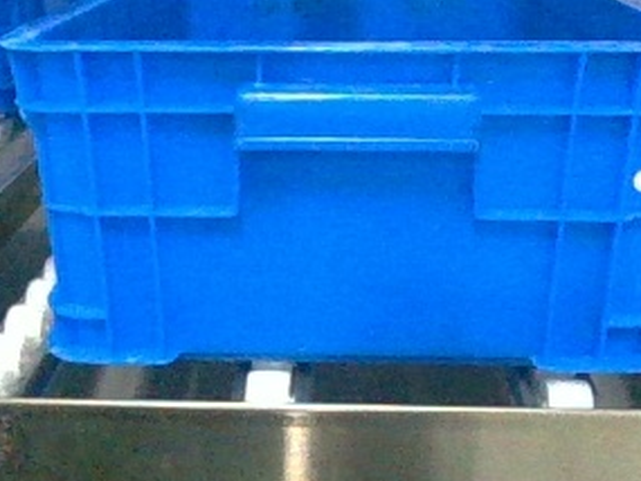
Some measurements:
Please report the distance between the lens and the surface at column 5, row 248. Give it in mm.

Maybe 648 millimeters.

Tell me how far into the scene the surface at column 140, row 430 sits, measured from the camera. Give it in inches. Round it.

15 inches.

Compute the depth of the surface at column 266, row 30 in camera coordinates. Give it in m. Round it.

I'd say 0.79 meters.

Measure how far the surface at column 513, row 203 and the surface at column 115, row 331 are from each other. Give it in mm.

Roughly 200 millimeters in a straight line.

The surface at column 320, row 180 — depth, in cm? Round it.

It's roughly 40 centimeters from the lens.

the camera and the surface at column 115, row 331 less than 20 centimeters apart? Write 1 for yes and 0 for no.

0

